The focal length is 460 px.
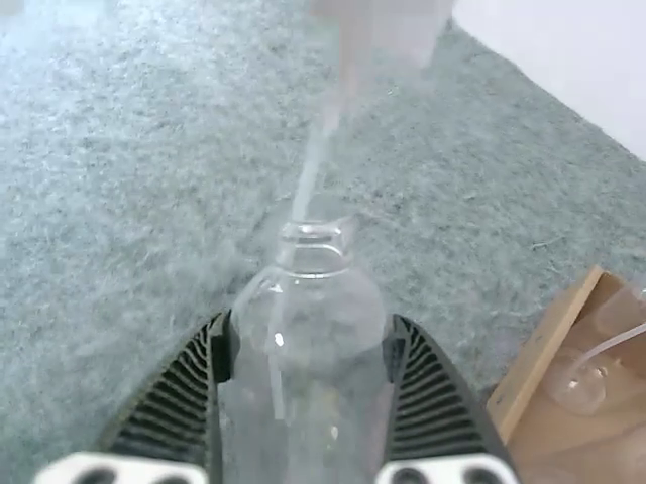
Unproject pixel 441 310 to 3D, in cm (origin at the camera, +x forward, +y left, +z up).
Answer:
(27.9, -7.4, -4.3)

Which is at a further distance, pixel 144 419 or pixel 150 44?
pixel 150 44

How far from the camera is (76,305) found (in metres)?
0.258

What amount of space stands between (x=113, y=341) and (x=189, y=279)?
0.052 m

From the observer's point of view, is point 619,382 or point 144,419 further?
point 619,382

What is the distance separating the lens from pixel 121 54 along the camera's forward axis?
0.389 m

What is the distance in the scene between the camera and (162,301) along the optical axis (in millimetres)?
264

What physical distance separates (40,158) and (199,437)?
0.293 metres

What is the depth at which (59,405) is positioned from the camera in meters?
0.226

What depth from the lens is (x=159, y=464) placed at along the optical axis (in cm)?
7.8

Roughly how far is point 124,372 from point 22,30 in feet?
1.056

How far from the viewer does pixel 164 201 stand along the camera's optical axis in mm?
306

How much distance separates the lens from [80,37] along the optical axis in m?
0.394

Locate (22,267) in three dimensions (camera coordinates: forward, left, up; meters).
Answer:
(0.265, 0.171, -0.016)

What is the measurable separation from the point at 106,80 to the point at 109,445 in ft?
1.179

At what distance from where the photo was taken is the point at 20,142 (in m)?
0.315

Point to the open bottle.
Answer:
(303, 343)

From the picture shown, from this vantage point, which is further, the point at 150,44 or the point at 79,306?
the point at 150,44
